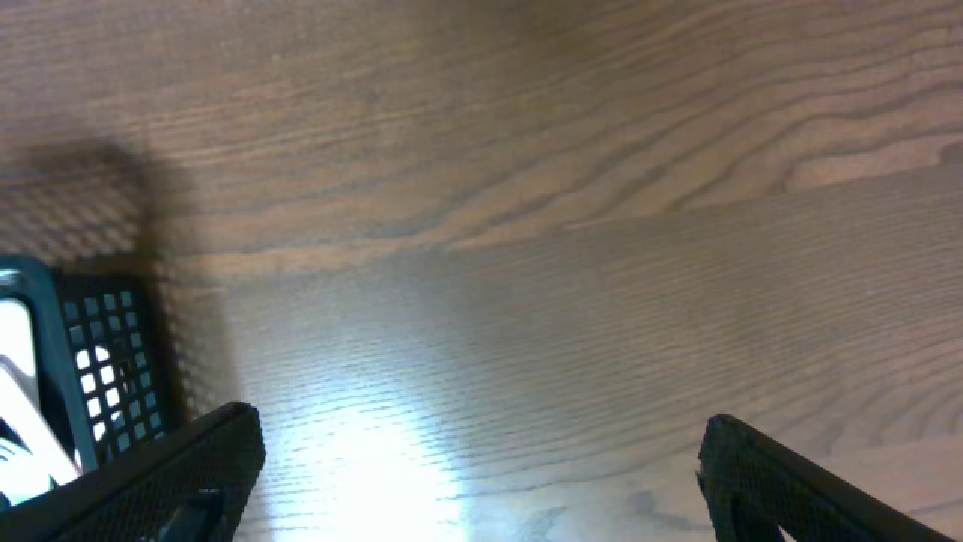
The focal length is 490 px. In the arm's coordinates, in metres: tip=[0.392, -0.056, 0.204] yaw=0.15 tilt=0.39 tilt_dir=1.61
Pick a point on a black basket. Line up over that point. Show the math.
Black basket: pixel (109, 408)
Going straight down, the gripper lands at: (463, 311)
Gap right in the image ≈ -0.182 m
Gap up in the image ≈ -0.043 m
Image right, in the arm's axes = (cos(yaw), sin(yaw)) = (cos(0.15), sin(0.15)) = (0.989, 0.149)
Image up, in the arm's axes = (-sin(yaw), cos(yaw)) = (-0.149, 0.989)
Move = gap right * image right + gap up * image up = -0.182 * (0.989, 0.149) + (-0.043) * (-0.149, 0.989) = (-0.174, -0.070) m
Goal = tip + move = (0.392, -0.056) + (-0.174, -0.070) = (0.218, -0.126) m
Length of the move = sqrt((-0.174)^2 + (-0.070)^2) = 0.188 m
Lined up before moving (within 0.02 m)? 0.188 >= 0.02, so no
